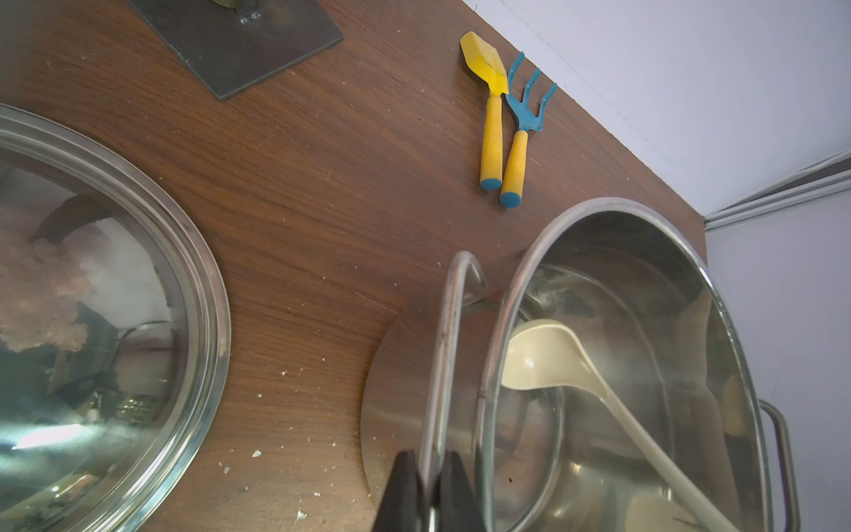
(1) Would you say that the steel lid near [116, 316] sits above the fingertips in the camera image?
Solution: Yes
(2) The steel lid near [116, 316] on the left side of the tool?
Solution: Yes
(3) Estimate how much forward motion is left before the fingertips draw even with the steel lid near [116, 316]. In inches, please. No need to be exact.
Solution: 4
